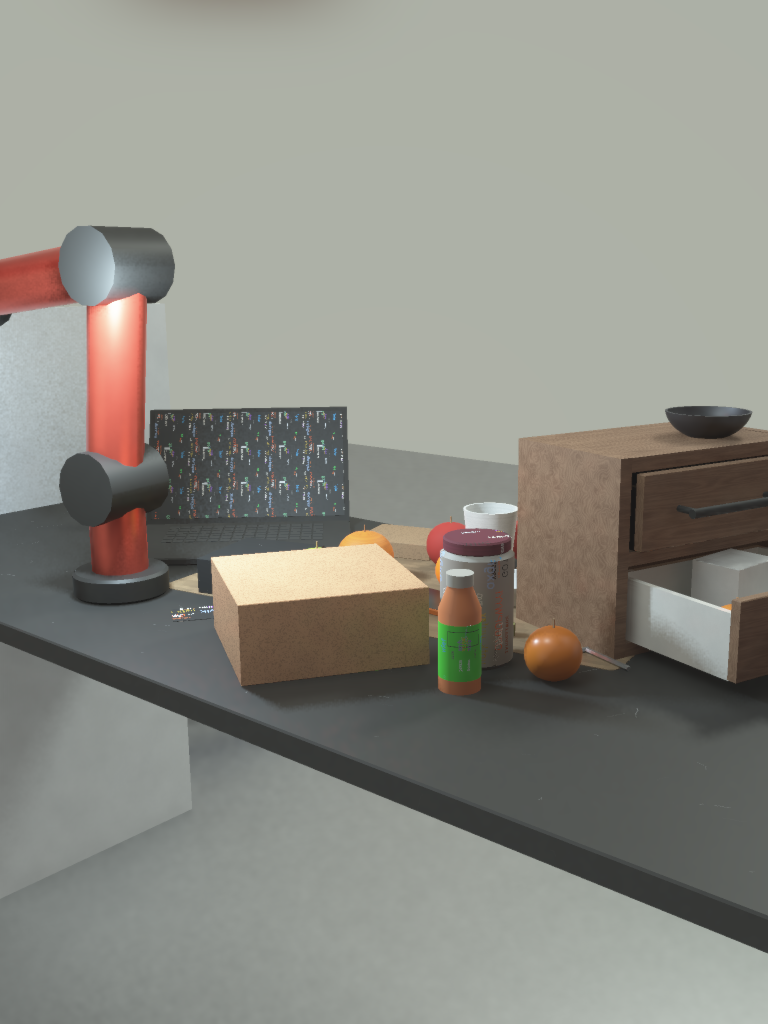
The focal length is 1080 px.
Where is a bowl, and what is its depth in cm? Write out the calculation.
Position in the image: (708, 423)
Opposite edges: (670, 422), (746, 422)
Span in pixels = 746 - 670 = 76 px
Real span ≈ 8.9 cm
Distance from the camera = focal length · real span / span in pixels = 1080 · 8.9 / 76 = 126.5 cm
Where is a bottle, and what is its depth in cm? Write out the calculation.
Position in the image: (459, 635)
Opposite edges: (460, 569), (460, 694)
Span in pixels = 694 - 569 = 125 px
Real span ≈ 13.4 cm
Distance from the camera = focal length · real span / span in pixels = 1080 · 13.4 / 125 = 115.8 cm
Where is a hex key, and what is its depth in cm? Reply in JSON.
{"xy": [606, 658], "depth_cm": 124.1}
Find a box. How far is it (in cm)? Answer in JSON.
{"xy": [318, 613], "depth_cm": 119.0}
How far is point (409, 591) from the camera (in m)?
1.22
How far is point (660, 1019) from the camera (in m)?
1.80
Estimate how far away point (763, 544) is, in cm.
140.2
